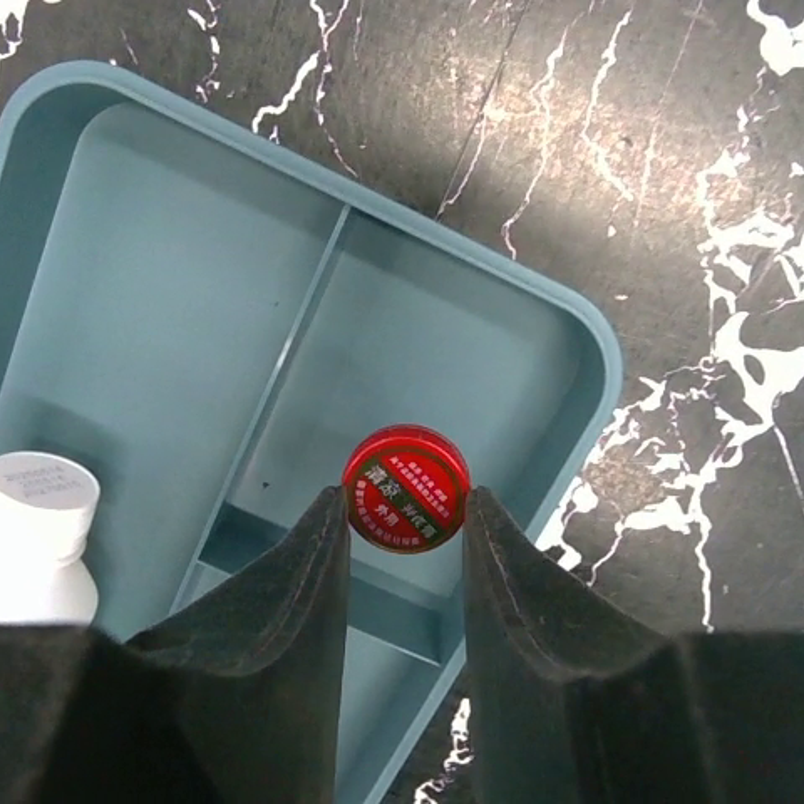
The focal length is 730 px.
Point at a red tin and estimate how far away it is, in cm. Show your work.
Location: (407, 483)
Endpoints: (406, 424), (406, 553)
Size in the image = 553 - 424 = 129 px
Physical size ≈ 2.6 cm
Distance = focal length · physical size / size in the image = 730 · 2.6 / 129 = 14.7 cm
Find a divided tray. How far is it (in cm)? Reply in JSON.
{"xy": [124, 285], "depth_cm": 19.9}
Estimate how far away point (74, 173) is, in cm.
19.1
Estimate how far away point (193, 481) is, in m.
0.217
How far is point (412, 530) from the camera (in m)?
0.145
